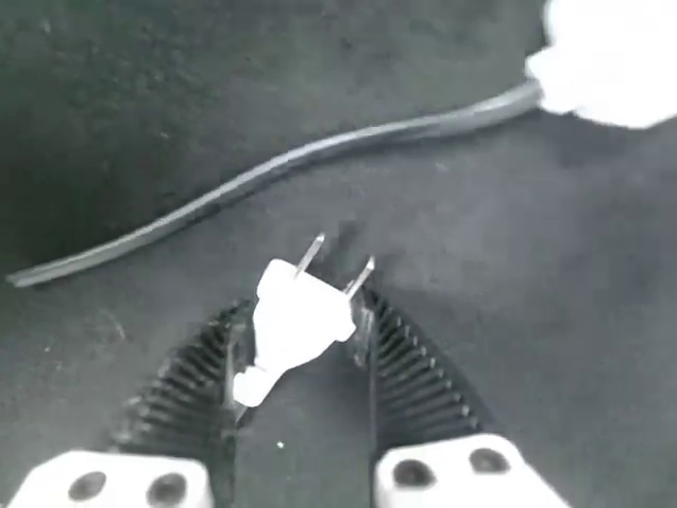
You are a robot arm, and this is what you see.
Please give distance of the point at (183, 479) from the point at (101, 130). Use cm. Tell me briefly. roughly 7.9 centimetres
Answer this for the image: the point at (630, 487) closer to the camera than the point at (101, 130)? No
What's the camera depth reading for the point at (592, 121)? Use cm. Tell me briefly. About 11.0 centimetres.
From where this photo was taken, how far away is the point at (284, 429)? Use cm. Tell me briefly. I'd estimate 14.2 centimetres.
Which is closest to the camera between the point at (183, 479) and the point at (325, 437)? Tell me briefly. The point at (183, 479) is closer.
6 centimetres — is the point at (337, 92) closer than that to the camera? No
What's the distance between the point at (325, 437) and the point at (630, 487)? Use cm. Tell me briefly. Around 9.8 centimetres.
